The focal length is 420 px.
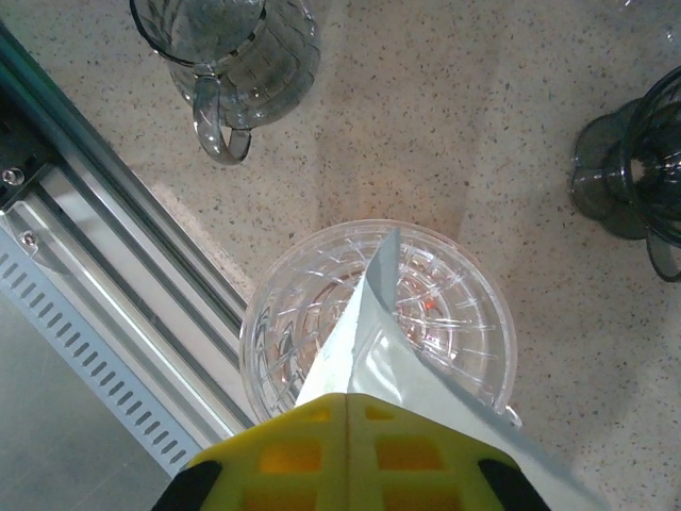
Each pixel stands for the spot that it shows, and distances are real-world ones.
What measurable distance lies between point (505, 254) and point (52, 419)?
40.5cm

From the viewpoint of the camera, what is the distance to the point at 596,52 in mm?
292

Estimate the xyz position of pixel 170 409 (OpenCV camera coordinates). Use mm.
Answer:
(-143, 125, 346)

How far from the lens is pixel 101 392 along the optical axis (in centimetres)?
34.8

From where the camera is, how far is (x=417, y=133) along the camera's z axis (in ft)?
1.009

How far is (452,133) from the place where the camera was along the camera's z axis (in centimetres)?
30.6

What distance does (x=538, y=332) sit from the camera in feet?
1.038

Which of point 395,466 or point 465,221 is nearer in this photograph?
point 395,466

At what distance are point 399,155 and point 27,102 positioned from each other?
297 millimetres

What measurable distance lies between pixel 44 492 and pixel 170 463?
0.124 meters

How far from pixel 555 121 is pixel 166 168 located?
0.967 feet

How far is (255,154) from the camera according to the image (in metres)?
0.318

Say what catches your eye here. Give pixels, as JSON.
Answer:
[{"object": "clear dripper", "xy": [298, 298]}, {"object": "coffee filter", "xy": [372, 351]}]

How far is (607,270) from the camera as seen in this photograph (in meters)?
0.308

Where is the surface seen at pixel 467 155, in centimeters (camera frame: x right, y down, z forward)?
(9.3, -7.7, 30.7)

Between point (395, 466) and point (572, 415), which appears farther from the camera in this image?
point (572, 415)

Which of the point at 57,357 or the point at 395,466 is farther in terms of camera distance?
the point at 57,357

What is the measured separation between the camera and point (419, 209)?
313 millimetres
